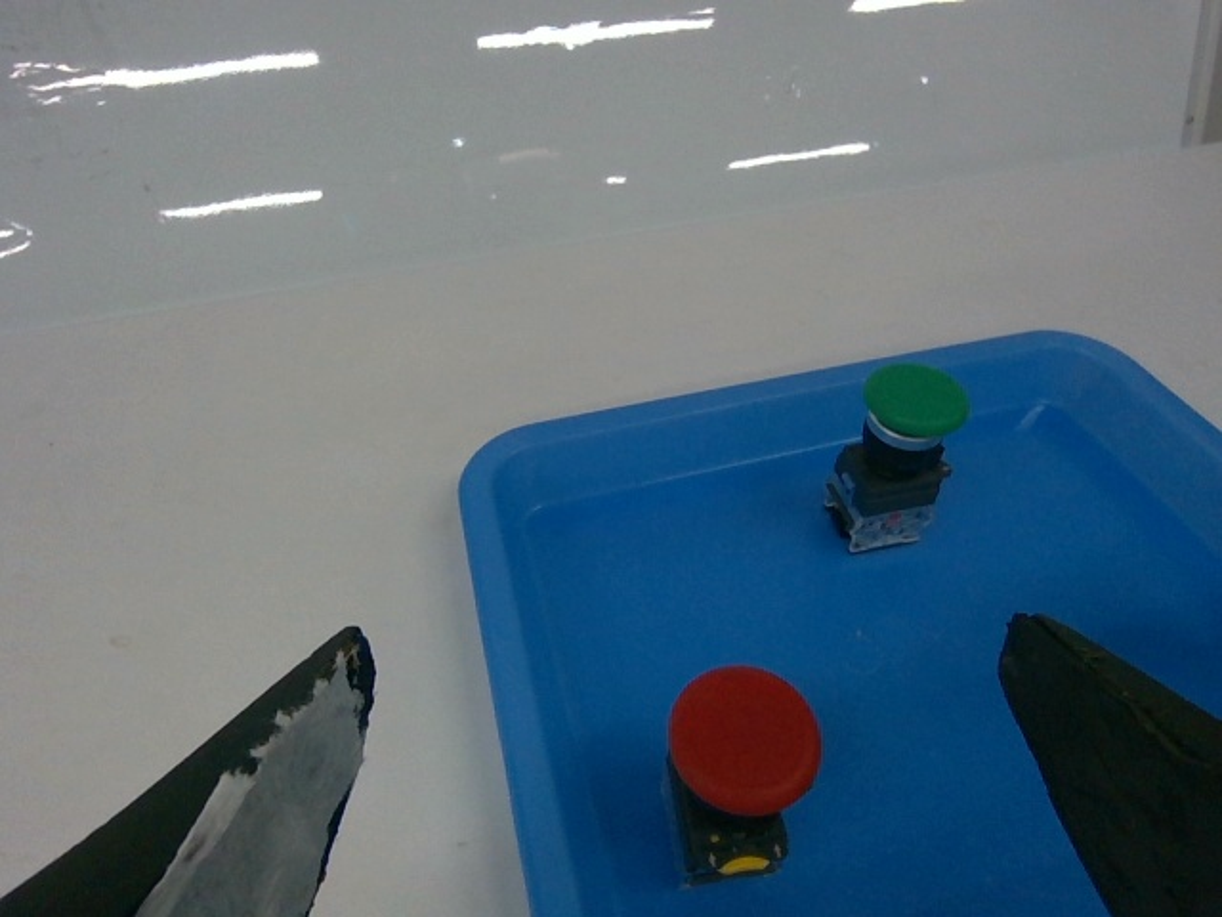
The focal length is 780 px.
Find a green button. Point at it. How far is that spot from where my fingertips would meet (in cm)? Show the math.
Where the fingertips would meet: pixel (697, 655), depth: about 10.0 cm
Green button: pixel (913, 400), depth: about 28.0 cm
Ahead = object depth - fingertip depth = 28.0 - 10.0 = 18.0 cm
Right of the fingertips: about 9.4 cm
Down from the fingertips: about -5.1 cm
Total distance = sqrt(ahead^2 + right^2 + down^2) = sqrt(18.0^2 + 9.4^2 + (-5.1)^2) = 20.9 cm
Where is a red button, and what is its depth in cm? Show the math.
Pixel: (745, 730)
Opposite edges: (669, 740), (820, 740)
Apparent size = 820 - 669 = 151 px
Actual size: about 3.7 cm
Depth = focal length * actual size / apparent size = 780 * 3.7 / 151 = 19.1 cm
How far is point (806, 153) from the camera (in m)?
0.55
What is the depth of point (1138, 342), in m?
0.44
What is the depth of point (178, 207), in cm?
45.8
